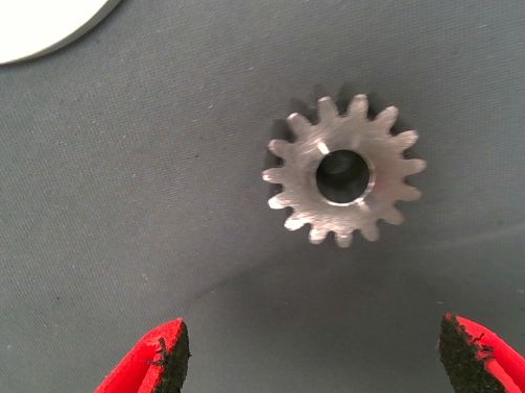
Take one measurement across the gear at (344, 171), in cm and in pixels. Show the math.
Physical span ~ 3.6 cm
Edges: (327, 97), (357, 228)
Apparent span = sqrt((357 - 327)**2 + (228 - 97)**2) = 134 px
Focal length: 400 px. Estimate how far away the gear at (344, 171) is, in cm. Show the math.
Depth = focal length * physical span / apparent span = 400 * 3.6 / 134 = 10.7 cm
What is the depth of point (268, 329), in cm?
15.8
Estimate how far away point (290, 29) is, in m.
0.111
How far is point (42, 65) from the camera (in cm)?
11.6
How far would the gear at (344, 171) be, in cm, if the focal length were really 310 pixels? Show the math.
Depth = focal length * physical span / apparent span = 310 * 3.6 / 134 = 8.3 cm
